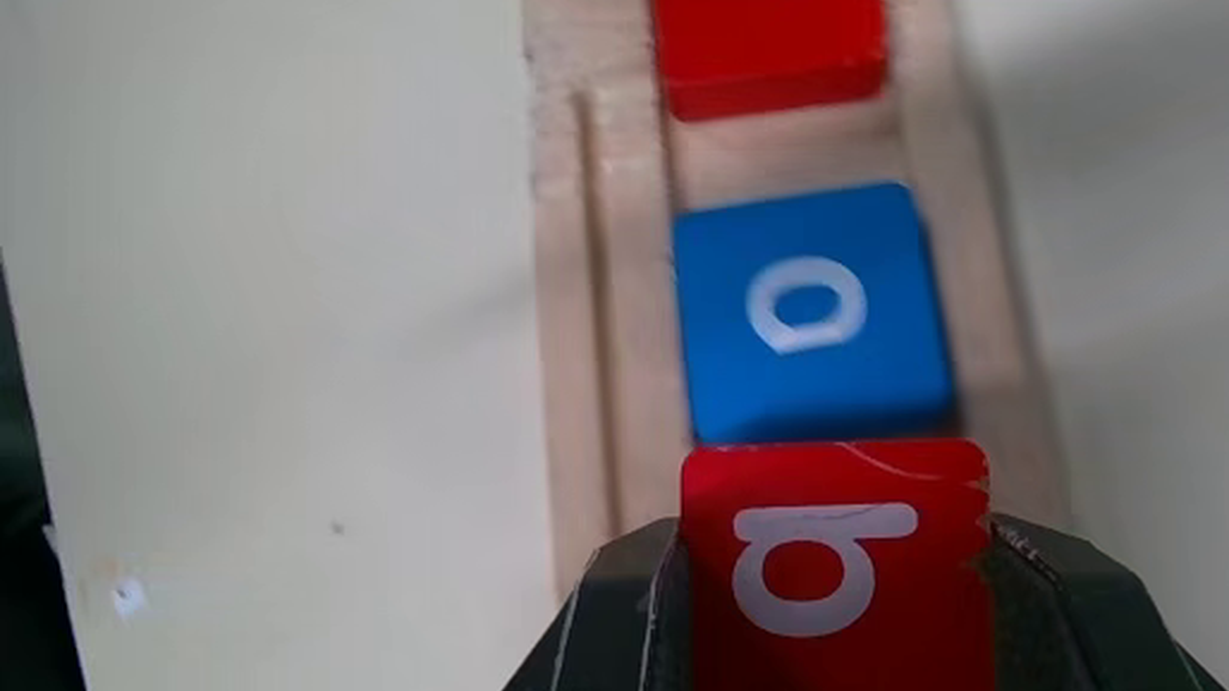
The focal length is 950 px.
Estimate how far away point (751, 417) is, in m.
0.12
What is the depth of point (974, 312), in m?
0.14
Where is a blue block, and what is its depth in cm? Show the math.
Location: (809, 307)
Endpoints: (683, 338), (939, 302)
Span in the image = sqrt((939 - 683)**2 + (338 - 302)**2) = 259 px
Actual span ~ 3.4 cm
Depth = focal length * actual span / span in the image = 950 * 3.4 / 259 = 12.5 cm
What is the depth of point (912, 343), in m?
0.12
